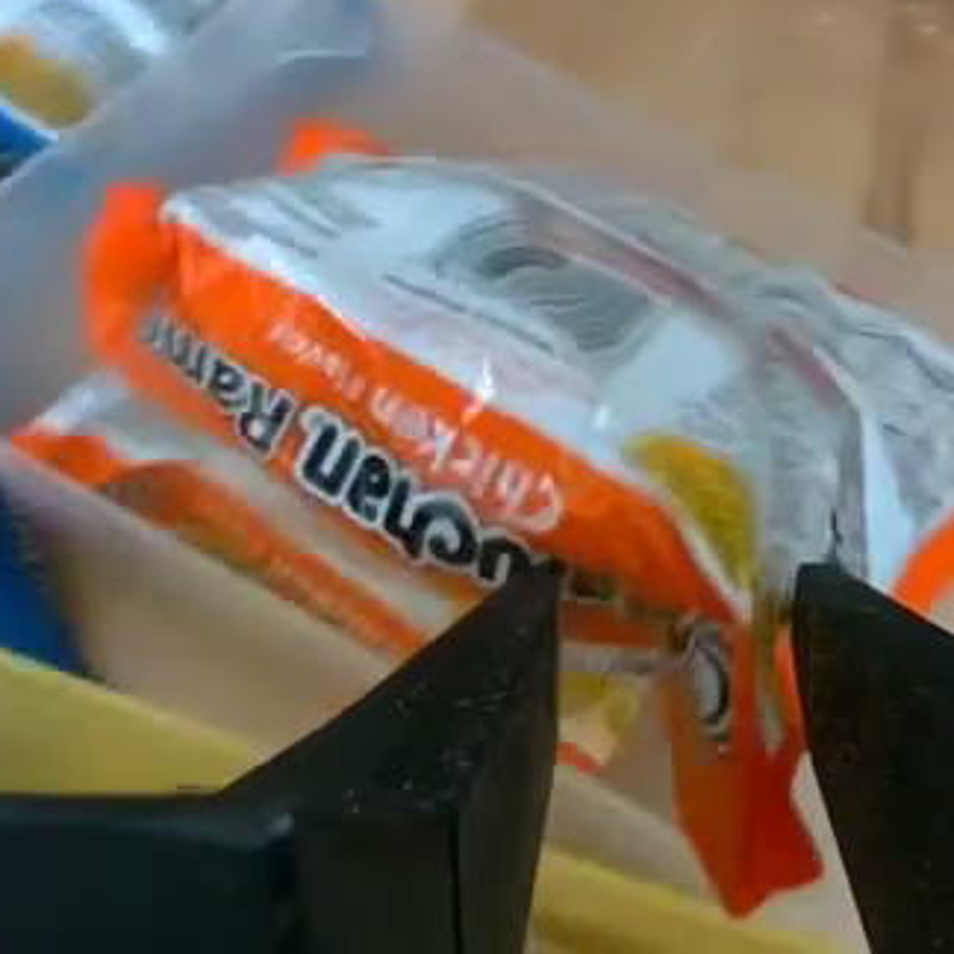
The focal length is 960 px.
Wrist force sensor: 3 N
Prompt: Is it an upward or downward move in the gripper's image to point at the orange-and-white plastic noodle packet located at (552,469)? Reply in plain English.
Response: In the camera picture, the jaws need to travel toward the orange-and-white plastic noodle packet located at (552,469) by going up.

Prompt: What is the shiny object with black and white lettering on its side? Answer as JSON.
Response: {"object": "chicken flavor ramen packet"}

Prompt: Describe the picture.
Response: A black gripper reaches around the end of an orange-and-white packet of chicken flavor ramen, with similar packets close by and blue and yellow surfaces at the left.

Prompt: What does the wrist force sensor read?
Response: It reads 3 N.

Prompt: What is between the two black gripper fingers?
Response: One end of an orange-and-white ramen packet is between the black fingers.

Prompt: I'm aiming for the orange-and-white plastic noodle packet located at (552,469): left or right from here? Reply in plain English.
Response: Relative to the end effector, the orange-and-white plastic noodle packet located at (552,469) falls on the left.

